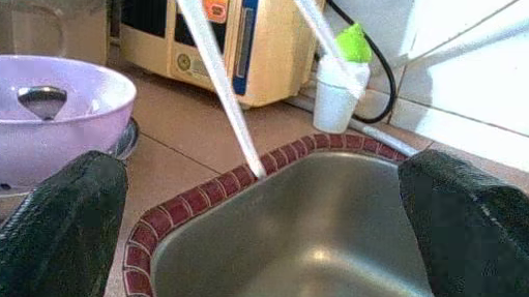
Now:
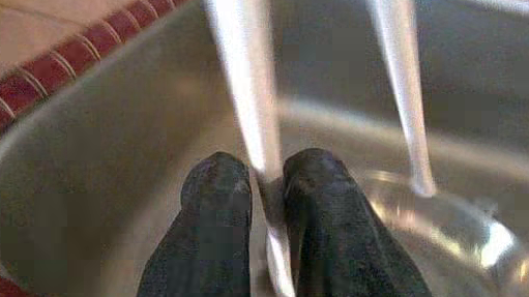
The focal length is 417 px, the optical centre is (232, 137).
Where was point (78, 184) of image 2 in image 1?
[189, 283]
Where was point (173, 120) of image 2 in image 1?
[255, 250]
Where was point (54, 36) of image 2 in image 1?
[201, 177]
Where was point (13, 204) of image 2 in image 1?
[163, 286]
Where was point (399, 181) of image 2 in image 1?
out of view
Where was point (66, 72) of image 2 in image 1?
[206, 203]
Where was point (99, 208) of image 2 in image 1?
out of view
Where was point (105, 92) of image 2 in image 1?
[222, 221]
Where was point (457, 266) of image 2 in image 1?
out of view
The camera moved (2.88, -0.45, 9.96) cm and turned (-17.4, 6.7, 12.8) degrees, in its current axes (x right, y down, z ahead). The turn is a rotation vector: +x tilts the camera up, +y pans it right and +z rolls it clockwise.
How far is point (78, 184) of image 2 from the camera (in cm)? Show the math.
Match in image 1: (189, 283)
Lens distortion: small
Without the rotation = (189, 283) rotated by (17.4, -6.7, -12.8) degrees = (161, 164)
Shift in x = 161 - 78 = 83 px
Pixels from centre = 161 - 232 = -71 px
Depth = (focal length * move right - pixels from centre * move ahead) / shift = (417 * 2.88 - (-71) * 9.96) / 83 = (1200.96 - (-707.16)) / 83 = 1908.12 / 83 = 23.0 cm
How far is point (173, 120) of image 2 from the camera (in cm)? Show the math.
Match in image 1: (255, 250)
Lens distortion: small
Without the rotation = (255, 250) rotated by (17.4, -6.7, -12.8) degrees = (216, 119)
Shift in x = 216 - 173 = 43 px
Pixels from centre = 216 - 232 = -16 px
Depth = (focal length * move right - pixels from centre * move ahead) / shift = (417 * 2.88 - (-16) * 9.96) / 43 = (1200.96 - (-159.36)) / 43 = 1360.32 / 43 = 31.6 cm
